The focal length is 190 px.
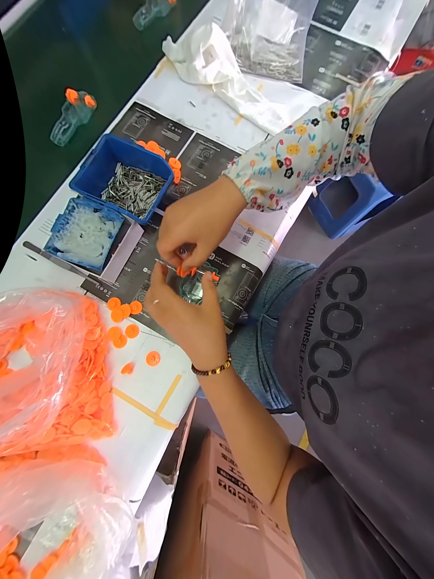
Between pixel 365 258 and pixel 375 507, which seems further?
pixel 365 258

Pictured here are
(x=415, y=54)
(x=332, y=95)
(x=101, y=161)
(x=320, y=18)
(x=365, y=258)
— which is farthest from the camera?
(x=415, y=54)

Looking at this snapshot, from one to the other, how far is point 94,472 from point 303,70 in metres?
0.798

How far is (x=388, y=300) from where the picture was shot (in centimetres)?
15.8

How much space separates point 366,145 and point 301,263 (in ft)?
0.942

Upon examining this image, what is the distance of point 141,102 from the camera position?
15.20 inches

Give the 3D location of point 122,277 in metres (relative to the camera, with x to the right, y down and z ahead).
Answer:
(-0.164, -0.021, 0.322)

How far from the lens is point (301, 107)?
379 millimetres

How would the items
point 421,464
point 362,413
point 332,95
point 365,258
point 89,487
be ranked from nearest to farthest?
1. point 421,464
2. point 362,413
3. point 365,258
4. point 89,487
5. point 332,95

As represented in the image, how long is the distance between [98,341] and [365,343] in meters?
0.347

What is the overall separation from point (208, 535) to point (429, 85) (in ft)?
2.917

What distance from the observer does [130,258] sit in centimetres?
32.9

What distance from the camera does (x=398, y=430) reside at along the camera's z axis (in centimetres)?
12.6

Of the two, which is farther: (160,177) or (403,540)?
(160,177)

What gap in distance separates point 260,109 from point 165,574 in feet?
3.282

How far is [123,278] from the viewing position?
1.056 feet

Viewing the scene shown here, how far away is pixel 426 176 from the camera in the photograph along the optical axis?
7.31 inches

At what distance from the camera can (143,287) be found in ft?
1.052

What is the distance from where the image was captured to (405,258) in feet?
0.508

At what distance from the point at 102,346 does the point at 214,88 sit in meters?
0.547

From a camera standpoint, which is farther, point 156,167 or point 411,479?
point 156,167

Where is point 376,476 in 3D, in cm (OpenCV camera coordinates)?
(11.3, 13.3, 13.2)

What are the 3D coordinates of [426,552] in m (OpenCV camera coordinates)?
(0.120, 0.151, 0.107)
